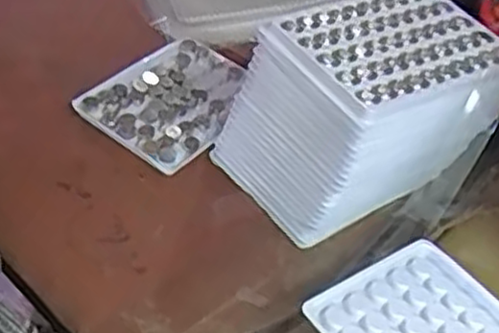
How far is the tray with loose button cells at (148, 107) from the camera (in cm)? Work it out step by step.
Endpoints: (110, 76), (211, 145)
Real size ≈ 8.8 cm
Apparent size = √((211 - 110)² + (145 - 76)²) = 122 px
Focal length ≈ 730 px
Distance from the camera = focal length × real size / apparent size = 730 × 8.8 / 122 = 52.7 cm
